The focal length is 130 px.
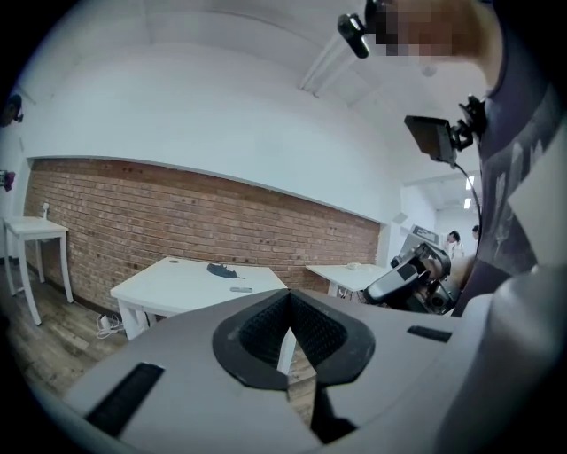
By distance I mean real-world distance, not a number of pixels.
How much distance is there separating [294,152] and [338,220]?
2.951ft

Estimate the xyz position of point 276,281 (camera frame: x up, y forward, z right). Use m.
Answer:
(-0.344, 0.780, -0.059)

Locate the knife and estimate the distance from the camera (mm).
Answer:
[241, 290], 570 mm

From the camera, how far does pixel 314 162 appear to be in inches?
47.15

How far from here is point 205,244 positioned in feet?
3.08

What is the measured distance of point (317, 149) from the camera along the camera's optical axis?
1221 millimetres

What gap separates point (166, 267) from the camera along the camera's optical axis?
596 millimetres

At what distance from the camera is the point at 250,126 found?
943 mm

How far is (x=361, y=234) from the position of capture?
1696 millimetres

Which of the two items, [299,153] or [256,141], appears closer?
[256,141]

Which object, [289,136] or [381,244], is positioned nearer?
[289,136]

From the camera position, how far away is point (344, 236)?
60.98 inches

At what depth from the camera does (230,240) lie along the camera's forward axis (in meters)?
1.02

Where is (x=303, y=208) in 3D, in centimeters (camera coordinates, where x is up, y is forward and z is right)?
(16.2, 130.4, 16.7)

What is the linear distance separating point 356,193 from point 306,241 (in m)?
0.83

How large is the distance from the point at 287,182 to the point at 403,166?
2.07 m

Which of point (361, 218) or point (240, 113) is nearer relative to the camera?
point (240, 113)

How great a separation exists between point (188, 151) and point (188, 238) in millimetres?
641
